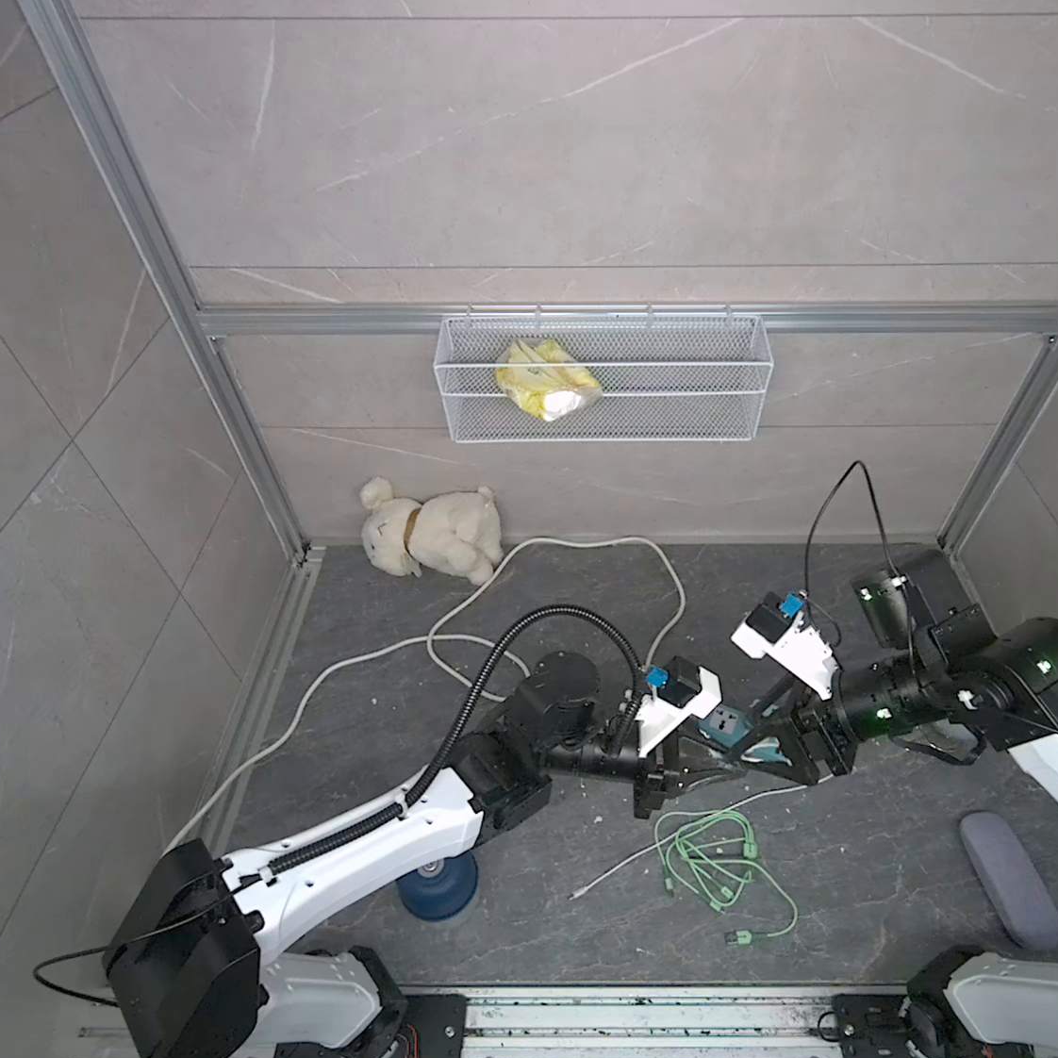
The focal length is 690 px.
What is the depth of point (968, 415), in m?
1.07
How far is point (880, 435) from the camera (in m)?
1.10
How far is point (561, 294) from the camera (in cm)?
92.8
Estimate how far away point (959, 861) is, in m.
0.88
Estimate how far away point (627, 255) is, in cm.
88.5
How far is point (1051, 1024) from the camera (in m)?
0.54
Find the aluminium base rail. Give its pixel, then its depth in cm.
(779, 1057), 74.3 cm
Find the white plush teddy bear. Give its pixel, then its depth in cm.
(455, 532), 111.2 cm
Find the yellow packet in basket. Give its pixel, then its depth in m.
(539, 373), 0.871 m
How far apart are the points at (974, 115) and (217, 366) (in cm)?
100.4
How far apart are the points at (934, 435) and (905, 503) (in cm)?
14.3
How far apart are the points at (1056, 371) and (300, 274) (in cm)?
105.4
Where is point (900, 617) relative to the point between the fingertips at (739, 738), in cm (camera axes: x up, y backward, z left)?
11.5, 12.3, -9.2
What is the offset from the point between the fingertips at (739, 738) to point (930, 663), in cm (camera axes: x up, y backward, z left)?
8.3, 14.7, -10.3
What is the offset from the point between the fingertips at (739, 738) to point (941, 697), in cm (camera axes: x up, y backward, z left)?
6.0, 15.6, -10.6
